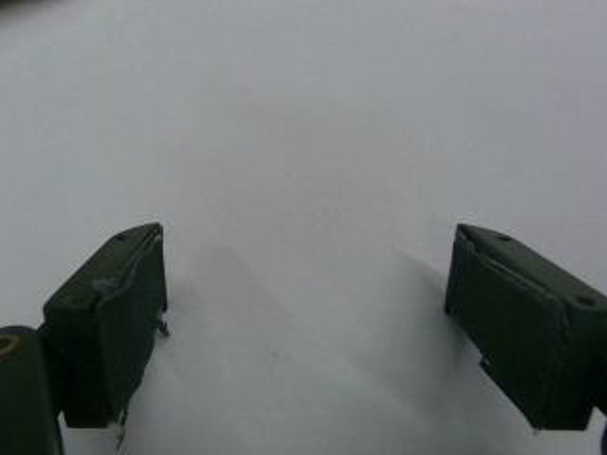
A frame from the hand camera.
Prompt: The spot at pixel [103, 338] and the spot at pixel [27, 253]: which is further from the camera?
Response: the spot at pixel [27, 253]

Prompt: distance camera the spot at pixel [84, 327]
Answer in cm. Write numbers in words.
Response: six centimetres

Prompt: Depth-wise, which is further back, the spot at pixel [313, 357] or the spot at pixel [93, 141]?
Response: the spot at pixel [93, 141]

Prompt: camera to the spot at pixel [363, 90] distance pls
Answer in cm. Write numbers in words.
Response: fifteen centimetres

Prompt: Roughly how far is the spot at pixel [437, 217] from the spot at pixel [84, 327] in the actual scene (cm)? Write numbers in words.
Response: ten centimetres

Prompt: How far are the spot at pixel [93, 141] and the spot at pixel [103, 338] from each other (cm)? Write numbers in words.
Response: nine centimetres

